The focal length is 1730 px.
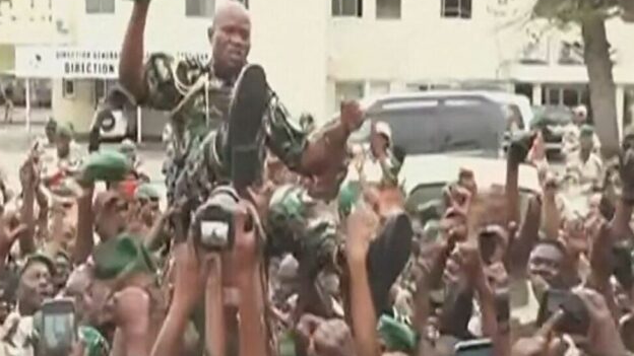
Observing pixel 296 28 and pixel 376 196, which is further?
pixel 296 28

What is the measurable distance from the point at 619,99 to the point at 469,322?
3326 centimetres

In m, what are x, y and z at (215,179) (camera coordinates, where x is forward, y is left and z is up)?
(4.49, 0.26, 0.00)

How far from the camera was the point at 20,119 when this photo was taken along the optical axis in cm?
4563

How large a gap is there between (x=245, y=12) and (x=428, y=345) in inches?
42.3

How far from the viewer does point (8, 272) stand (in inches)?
233

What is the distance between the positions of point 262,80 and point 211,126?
2.90 feet

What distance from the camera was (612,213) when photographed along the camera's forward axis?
21.7ft

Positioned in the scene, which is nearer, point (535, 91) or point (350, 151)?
point (350, 151)

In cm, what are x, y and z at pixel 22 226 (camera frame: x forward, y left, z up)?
(644, 110, -18)

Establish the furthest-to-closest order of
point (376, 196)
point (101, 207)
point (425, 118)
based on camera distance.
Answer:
point (425, 118) → point (376, 196) → point (101, 207)

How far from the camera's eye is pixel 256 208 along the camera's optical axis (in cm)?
409

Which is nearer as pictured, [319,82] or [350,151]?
[350,151]

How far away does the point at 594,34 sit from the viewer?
32.0 m

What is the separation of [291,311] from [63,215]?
2430mm

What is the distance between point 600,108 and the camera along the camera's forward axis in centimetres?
3271

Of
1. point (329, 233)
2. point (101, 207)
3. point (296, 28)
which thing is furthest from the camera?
point (296, 28)

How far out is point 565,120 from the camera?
28.9 m

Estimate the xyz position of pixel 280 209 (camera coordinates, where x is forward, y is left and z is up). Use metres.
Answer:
(4.45, 0.09, -0.08)

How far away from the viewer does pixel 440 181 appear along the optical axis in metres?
14.8

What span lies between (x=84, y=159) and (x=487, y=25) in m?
31.7

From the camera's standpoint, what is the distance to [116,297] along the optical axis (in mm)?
3364

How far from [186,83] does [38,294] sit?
891 mm
